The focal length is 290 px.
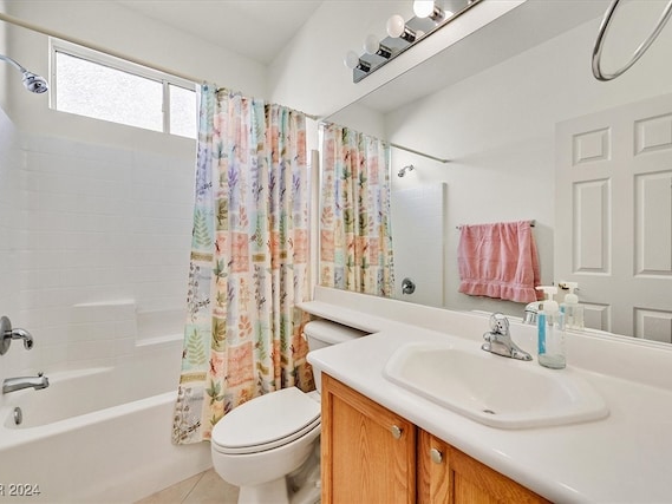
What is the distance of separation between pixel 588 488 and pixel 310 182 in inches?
70.2

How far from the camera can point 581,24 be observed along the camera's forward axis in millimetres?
844

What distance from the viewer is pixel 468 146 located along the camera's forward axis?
1.17m

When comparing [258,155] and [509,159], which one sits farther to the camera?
[258,155]

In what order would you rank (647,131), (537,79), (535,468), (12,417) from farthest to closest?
(12,417)
(537,79)
(647,131)
(535,468)

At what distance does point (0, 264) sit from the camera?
4.91 ft

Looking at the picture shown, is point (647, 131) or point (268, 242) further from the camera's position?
point (268, 242)

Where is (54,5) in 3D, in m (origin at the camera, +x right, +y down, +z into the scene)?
(-1.64, -1.45, 1.82)

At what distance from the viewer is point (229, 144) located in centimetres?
159

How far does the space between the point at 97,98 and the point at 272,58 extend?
1.27 meters

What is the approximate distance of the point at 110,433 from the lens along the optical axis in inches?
51.8

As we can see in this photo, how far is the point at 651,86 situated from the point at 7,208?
2671mm

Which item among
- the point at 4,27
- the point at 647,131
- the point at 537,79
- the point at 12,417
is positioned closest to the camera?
the point at 647,131

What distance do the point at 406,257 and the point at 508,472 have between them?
1.05m

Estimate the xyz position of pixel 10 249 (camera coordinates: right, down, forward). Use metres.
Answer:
(-1.70, -0.01, 1.64)

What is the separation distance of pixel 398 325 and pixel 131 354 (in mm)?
1830

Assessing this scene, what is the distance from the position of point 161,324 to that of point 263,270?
1.09m

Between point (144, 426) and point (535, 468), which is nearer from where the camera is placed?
point (535, 468)

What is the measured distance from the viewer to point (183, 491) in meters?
1.46

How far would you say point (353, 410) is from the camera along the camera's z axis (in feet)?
2.69

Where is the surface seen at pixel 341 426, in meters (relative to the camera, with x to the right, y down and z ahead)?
(0.02, 0.52, 0.87)

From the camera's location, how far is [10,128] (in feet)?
5.48

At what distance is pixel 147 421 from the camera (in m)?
1.40
